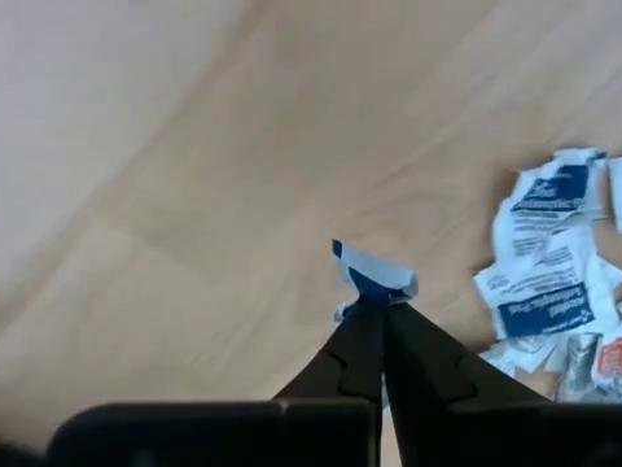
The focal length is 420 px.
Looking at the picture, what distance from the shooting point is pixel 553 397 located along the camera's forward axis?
0.20m

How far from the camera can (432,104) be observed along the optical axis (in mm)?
134

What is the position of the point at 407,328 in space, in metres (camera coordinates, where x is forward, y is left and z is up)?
(0.083, -0.019, -0.019)

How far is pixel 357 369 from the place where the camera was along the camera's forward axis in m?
0.07

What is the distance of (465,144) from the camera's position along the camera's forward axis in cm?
14.0

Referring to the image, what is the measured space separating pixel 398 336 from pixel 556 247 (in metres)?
0.11

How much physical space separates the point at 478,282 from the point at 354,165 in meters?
0.07

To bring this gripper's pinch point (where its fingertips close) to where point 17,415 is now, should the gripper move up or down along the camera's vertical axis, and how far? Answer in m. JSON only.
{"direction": "down", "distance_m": 0.058}

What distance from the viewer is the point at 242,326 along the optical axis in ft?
0.56

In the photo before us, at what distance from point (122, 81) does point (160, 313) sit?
85mm

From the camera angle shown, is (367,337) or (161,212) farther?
(161,212)

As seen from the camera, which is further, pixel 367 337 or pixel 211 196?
pixel 211 196

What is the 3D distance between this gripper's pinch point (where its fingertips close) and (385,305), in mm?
11

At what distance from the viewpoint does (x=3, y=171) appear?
138 millimetres

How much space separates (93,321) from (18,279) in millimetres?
29

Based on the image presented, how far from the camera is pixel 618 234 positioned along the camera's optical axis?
0.16 meters

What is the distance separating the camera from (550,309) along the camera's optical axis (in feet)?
0.54

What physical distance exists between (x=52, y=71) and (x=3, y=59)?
0.041 ft

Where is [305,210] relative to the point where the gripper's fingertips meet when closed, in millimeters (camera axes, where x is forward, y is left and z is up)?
(40, 19, 28)

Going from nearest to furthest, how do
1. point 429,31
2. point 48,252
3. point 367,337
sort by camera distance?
point 367,337, point 429,31, point 48,252

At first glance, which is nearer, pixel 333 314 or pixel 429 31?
pixel 429 31

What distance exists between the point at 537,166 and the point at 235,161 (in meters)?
0.11

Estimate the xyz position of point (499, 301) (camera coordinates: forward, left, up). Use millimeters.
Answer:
(169, -78, -28)

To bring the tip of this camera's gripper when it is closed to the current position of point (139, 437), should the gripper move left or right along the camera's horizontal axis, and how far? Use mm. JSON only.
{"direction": "left", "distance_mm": 32}

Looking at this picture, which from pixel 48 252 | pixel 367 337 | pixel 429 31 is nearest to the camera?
pixel 367 337

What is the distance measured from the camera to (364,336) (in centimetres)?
8.0

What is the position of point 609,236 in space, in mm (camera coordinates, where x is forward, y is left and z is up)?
(160, -121, -1)
